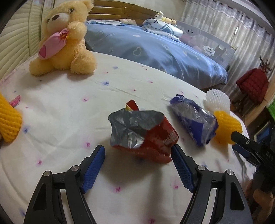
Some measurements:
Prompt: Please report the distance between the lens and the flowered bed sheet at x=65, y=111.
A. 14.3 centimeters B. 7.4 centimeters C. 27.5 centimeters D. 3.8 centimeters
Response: A

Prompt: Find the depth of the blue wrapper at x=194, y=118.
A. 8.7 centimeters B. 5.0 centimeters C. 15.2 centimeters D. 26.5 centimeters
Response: C

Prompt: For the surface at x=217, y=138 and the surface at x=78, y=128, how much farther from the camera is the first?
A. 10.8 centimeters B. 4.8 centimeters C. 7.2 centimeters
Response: B

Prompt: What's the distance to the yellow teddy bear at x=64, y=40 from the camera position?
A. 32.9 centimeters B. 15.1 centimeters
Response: B

